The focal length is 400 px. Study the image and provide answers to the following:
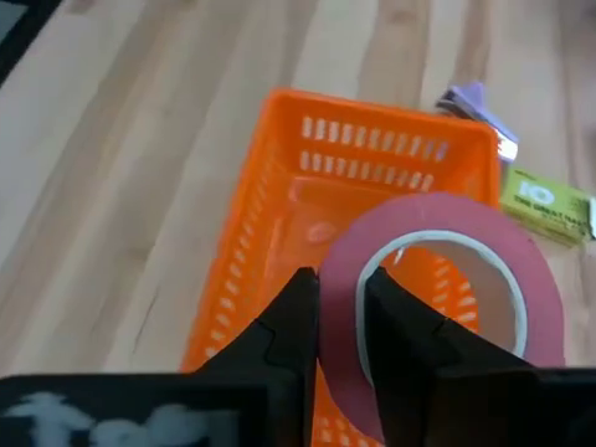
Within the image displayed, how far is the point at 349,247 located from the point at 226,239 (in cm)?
8.3

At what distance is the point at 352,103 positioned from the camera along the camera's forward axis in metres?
0.19

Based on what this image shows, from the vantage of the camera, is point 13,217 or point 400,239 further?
point 13,217

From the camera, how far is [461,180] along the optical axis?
0.660 feet

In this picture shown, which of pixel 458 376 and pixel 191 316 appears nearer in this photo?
pixel 458 376

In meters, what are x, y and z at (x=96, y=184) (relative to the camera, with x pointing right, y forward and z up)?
(-0.118, 0.239, 0.023)

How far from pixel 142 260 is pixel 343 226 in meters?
0.11

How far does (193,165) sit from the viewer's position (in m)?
0.24

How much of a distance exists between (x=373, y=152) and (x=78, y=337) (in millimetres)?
177

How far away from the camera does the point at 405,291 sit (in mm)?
90

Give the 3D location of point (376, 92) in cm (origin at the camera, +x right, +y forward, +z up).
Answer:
(5.3, 26.9, 8.8)

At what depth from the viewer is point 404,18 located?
0.30 m

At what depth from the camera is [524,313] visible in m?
0.10

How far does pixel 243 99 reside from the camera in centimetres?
26.5

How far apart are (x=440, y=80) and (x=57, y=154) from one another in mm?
251

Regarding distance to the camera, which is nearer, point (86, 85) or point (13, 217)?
point (13, 217)

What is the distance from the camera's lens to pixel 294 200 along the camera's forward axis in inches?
9.21

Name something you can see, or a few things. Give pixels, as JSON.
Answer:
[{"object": "pinkish-red tape roll", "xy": [446, 309]}]
